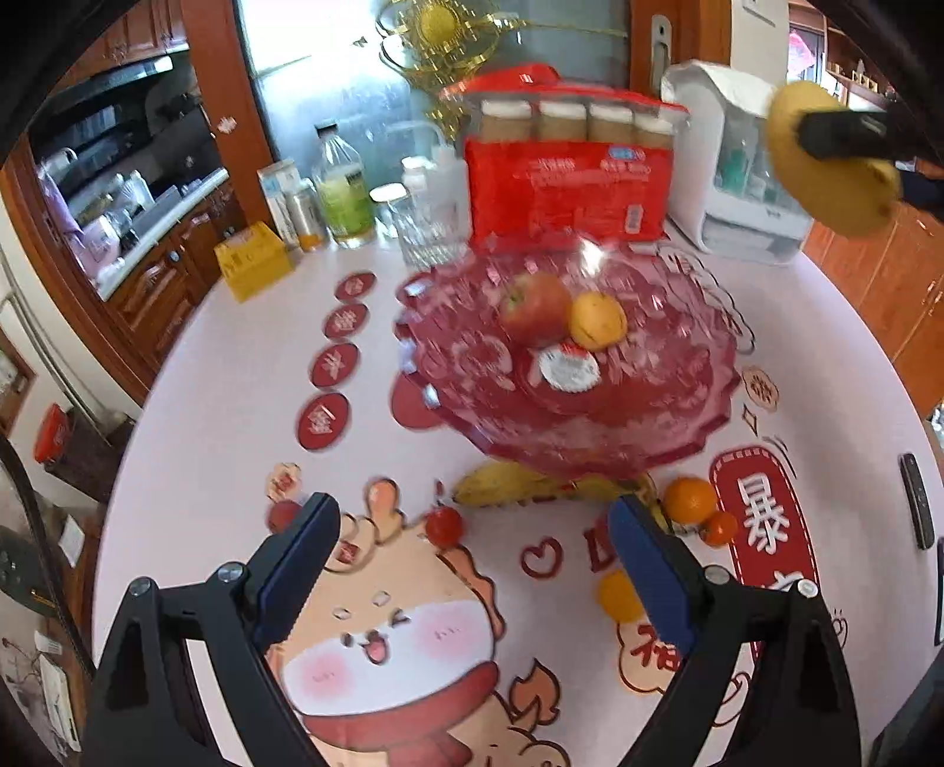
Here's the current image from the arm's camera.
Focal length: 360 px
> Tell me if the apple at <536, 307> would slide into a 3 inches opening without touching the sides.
yes
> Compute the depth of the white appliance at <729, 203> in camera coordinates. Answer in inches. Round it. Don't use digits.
fourteen inches
